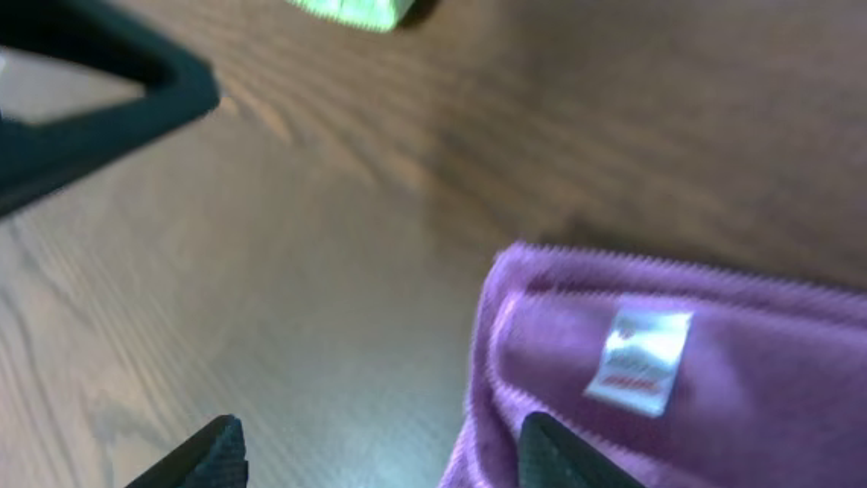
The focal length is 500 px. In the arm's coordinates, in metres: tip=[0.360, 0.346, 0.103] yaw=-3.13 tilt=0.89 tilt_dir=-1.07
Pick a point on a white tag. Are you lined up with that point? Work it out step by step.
White tag: pixel (631, 382)
Where the gripper would land if lowered vertically: (506, 448)
Gap right in the image ≈ 0.041 m
Gap up in the image ≈ 0.020 m
Image right, in the arm's axes = (cos(yaw), sin(yaw)) = (cos(-3.13), sin(-3.13)) = (-1.000, -0.012)
Image up, in the arm's axes = (-sin(yaw), cos(yaw)) = (0.012, -1.000)
Move = gap right · image right + gap up · image up = 0.041 · (-1.000, -0.012) + 0.020 · (0.012, -1.000) = (-0.041, -0.020) m
Target = tip + move = (0.360, 0.346) + (-0.041, -0.020) = (0.319, 0.326) m
Distance to move = √((-0.041)² + (-0.020)²) = 0.046 m
Lined up (within 0.02 m)? 0.046 ≥ 0.02, so no
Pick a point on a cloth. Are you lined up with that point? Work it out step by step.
Cloth: pixel (750, 455)
Where the gripper would land if lowered vertically: (506, 448)
Gap right in the image ≈ 0.069 m
Gap up in the image ≈ -0.002 m
Image right, in the arm's axes = (cos(yaw), sin(yaw)) = (cos(-3.13), sin(-3.13)) = (-1.000, -0.012)
Image up, in the arm's axes = (-sin(yaw), cos(yaw)) = (0.012, -1.000)
Move = gap right · image right + gap up · image up = 0.069 · (-1.000, -0.012) + (-0.002) · (0.012, -1.000) = (-0.069, 0.001) m
Target = tip + move = (0.360, 0.346) + (-0.069, 0.001) = (0.291, 0.347) m
Distance to move = √((-0.069)² + 0.001²) = 0.069 m
Lined up (within 0.02 m)? 0.069 ≥ 0.02, so no
